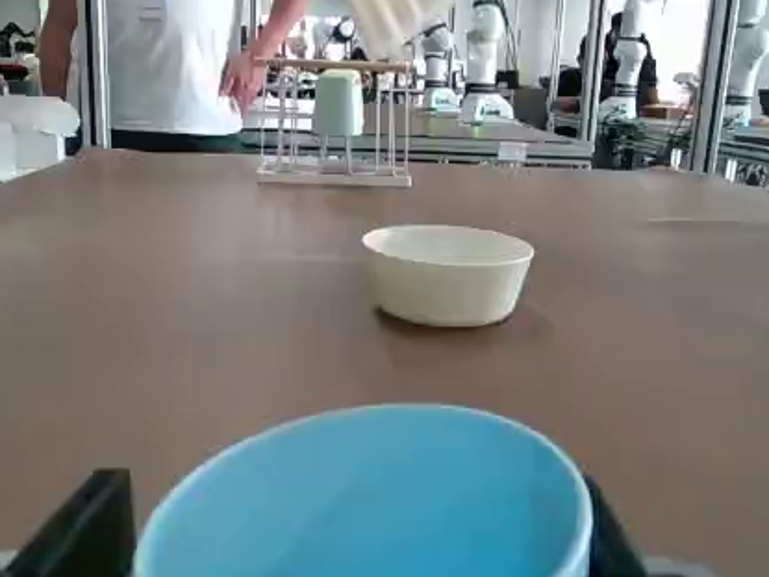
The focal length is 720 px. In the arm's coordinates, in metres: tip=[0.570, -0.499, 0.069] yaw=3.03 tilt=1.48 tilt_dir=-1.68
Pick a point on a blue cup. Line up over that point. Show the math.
Blue cup: at (365, 553)
Going straight down, the gripper lands at: (346, 481)
Gap right in the picture ≈ 0.005 m
Gap up in the picture ≈ -0.007 m
Picture right, in the arm's axes = (cos(yaw), sin(yaw)) = (cos(3.03), sin(3.03)) = (-0.994, 0.111)
Picture up, in the arm's axes = (-sin(yaw), cos(yaw)) = (-0.111, -0.994)
Move = gap right · picture right + gap up · picture up = 0.005 · (-0.994, 0.111) + (-0.007) · (-0.111, -0.994) = (-0.004, 0.008) m
Target = tip + move = (0.570, -0.499) + (-0.004, 0.008) = (0.566, -0.491) m
Distance to move = √((-0.004)² + 0.008²) = 0.009 m
Lined up already (within 0.02 m)? 0.009 < 0.02, so yes
